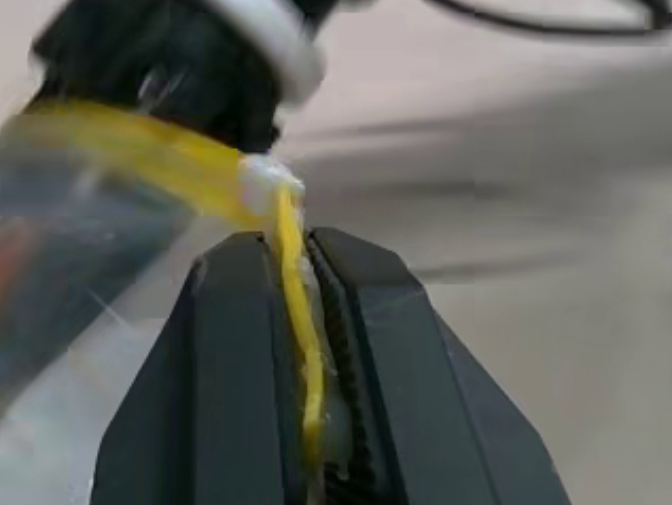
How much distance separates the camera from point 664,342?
0.208 meters

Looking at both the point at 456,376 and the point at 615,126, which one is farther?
the point at 615,126

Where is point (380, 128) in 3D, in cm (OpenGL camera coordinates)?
(1.5, 4.4, -30.5)

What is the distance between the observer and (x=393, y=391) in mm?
70

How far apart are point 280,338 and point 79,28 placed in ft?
0.439

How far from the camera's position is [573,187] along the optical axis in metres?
0.261

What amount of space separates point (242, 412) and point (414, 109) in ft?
0.840

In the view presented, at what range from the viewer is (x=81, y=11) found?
7.34 inches

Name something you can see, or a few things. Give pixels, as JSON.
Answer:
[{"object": "yellow seal strip", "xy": [225, 172]}]

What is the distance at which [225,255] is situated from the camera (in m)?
0.085

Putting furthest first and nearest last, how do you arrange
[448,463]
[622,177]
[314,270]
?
[622,177] → [314,270] → [448,463]

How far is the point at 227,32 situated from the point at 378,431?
0.135m

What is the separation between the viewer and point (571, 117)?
0.291 meters

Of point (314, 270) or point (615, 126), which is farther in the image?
point (615, 126)

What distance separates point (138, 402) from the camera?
70 mm

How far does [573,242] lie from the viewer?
0.242 m

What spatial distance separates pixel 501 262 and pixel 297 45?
0.281 feet

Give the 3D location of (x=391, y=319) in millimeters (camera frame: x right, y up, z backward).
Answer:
(5, -6, -77)
